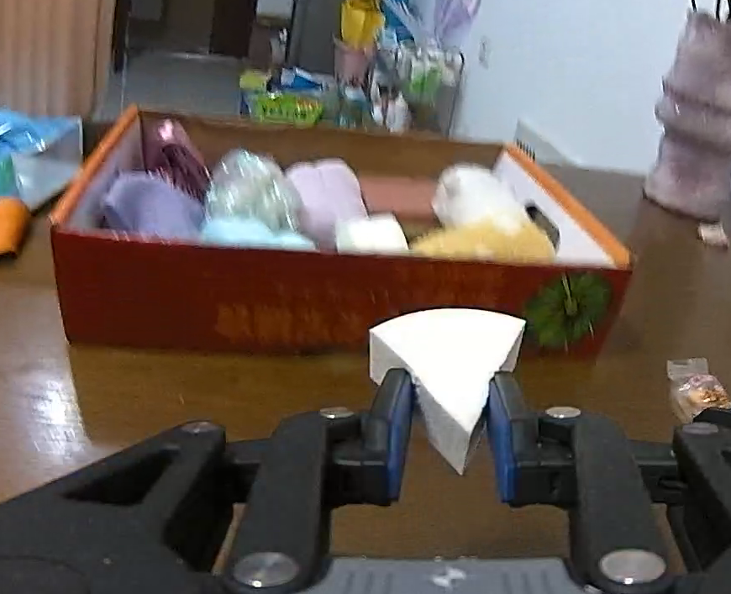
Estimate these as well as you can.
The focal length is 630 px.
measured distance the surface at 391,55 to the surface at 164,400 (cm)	199.8
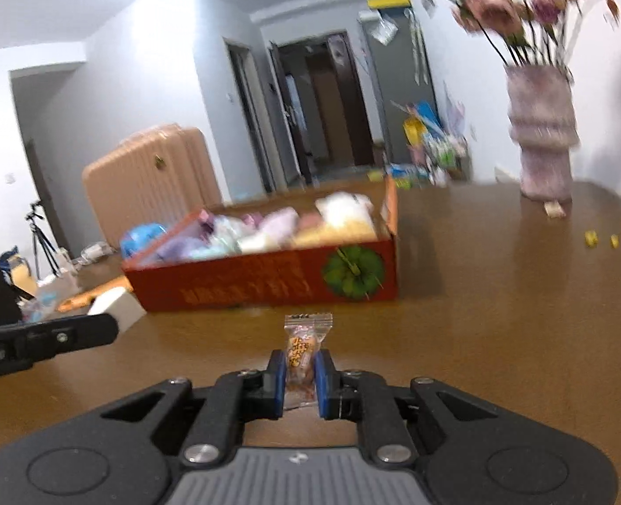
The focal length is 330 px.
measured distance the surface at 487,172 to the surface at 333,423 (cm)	168.3
